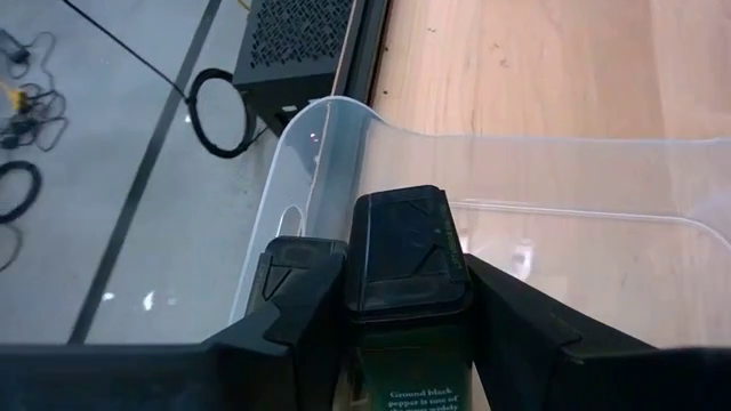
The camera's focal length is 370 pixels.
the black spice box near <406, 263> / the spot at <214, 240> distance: 48.6 in
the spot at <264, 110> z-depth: 28.8 in
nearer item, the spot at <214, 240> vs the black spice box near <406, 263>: the black spice box near <406, 263>
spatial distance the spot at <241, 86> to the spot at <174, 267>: 31.4 in
